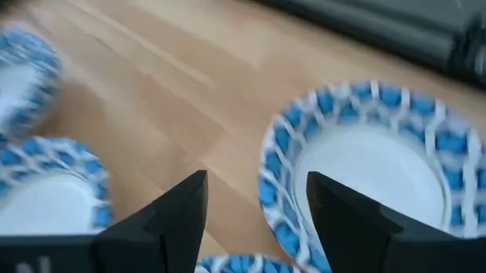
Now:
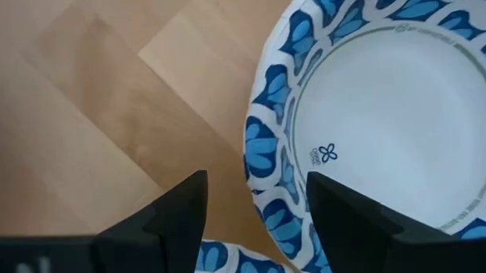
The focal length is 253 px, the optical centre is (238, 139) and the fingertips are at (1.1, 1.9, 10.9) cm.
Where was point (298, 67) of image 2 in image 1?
[285, 151]
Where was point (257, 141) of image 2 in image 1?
[264, 186]
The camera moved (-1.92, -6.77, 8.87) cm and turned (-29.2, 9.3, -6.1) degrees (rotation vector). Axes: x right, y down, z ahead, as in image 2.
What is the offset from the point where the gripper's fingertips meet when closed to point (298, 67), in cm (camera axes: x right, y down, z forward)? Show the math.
Match in image 1: (285, 151)
Lens distortion: small
With the camera's turn undone = (285, 151) rotated by (29.2, -9.3, 6.1) degrees = (251, 17)
Disparity in y = 17 - 67 = -50 px
Pixels from centre = 17 - 139 = -122 px
Depth = (focal length · move down - pixels from centre · move ahead) / disparity = (253 · (-6.77) - (-122) · 8.87) / (-50) = (-1712.81 - (-1082.14)) / (-50) = -630.67 / (-50) = 12.6 cm
Right of the camera = (x - centre x) · depth / focal length = (298 - 238) · 12.6 / 253 = 3.0 cm
Down from the camera = (y - centre y) · depth / focal length = (67 - 139) · 12.6 / 253 = -3.6 cm
Offset = (right, down, depth) - fingertips = (3.0, -3.6, 12.6) - (1.1, 1.9, 10.9) = (1.9, -5.5, 1.7) cm
If I closed now, would that point be between the fingertips? no
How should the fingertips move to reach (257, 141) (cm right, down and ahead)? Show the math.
Match in image 1: (264, 186)
Lens distortion: small
With the camera's turn undone = (264, 186) rotated by (29.2, -9.3, 6.1) degrees = (224, 54)
Disparity in y = 54 - 141 = -87 px
Pixels from centre = 54 - 139 = -85 px
Depth = (focal length · move down - pixels from centre · move ahead) / disparity = (253 · (-6.77) - (-85) · 8.87) / (-87) = (-1712.81 - (-753.95)) / (-87) = -958.86 / (-87) = 11.0 cm
Right of the camera = (x - centre x) · depth / focal length = (257 - 238) · 11.0 / 253 = 0.8 cm
Down from the camera = (y - centre y) · depth / focal length = (141 - 139) · 11.0 / 253 = 0.1 cm
Offset = (right, down, depth) - fingertips = (0.8, 0.1, 11.0) - (1.1, 1.9, 10.9) = (-0.3, -1.8, 0.1) cm
If I closed now, would that point be between the fingertips? maybe
